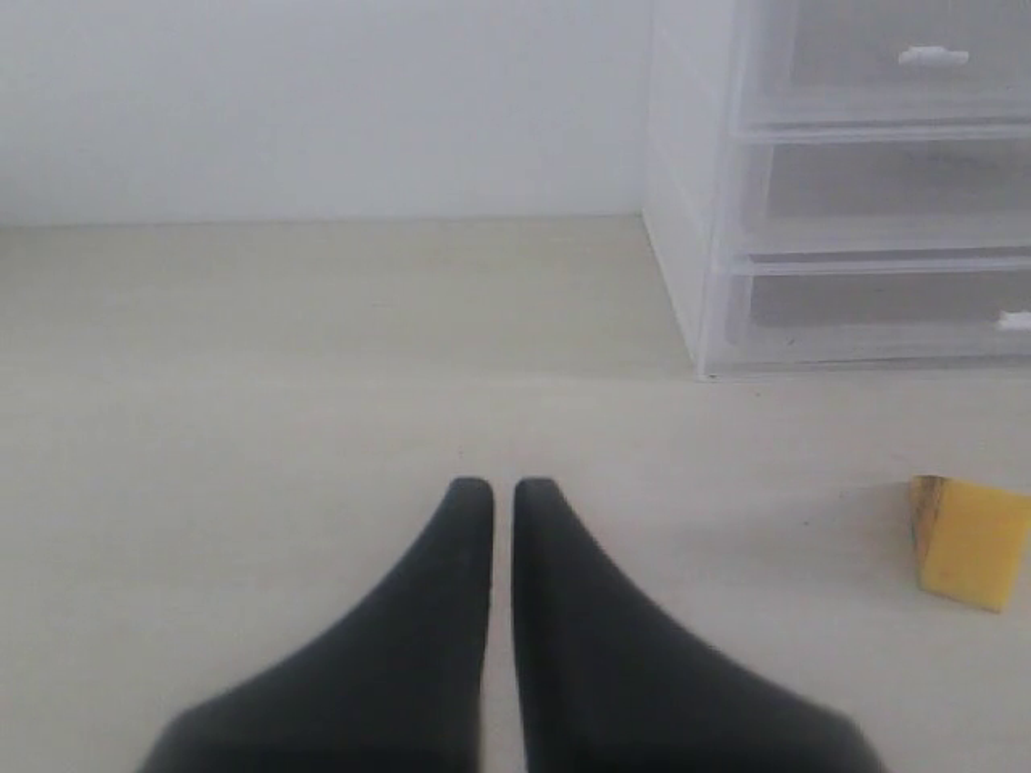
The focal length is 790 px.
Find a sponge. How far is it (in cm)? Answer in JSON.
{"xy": [972, 538], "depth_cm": 32.5}
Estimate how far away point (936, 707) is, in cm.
29.4
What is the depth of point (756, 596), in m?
0.34
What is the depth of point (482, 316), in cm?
54.9
